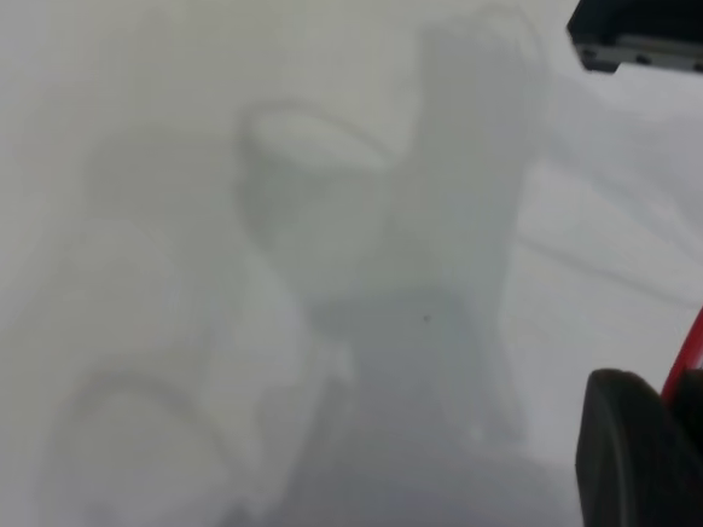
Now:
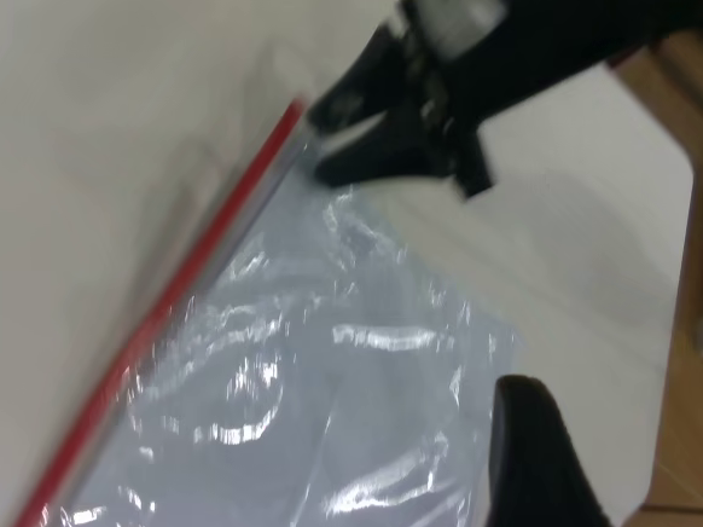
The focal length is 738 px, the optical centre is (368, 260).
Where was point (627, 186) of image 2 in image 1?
out of view
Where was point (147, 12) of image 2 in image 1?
out of view
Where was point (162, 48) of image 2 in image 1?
out of view
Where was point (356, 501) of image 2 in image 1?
out of view
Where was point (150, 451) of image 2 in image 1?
out of view
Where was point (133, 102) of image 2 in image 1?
[20, 79]
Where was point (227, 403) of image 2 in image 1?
out of view
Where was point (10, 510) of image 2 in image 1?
out of view
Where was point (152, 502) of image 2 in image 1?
out of view
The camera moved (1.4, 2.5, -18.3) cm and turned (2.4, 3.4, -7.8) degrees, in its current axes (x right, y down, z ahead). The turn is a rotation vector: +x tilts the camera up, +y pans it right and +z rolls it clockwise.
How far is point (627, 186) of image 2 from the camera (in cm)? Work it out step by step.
Same point in image 1: out of view, so can't triangulate
Depth by eye ≈ 71.4 cm
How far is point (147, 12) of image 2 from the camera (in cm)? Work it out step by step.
Same point in image 1: out of view, so can't triangulate
Depth by eye ≈ 45.1 cm
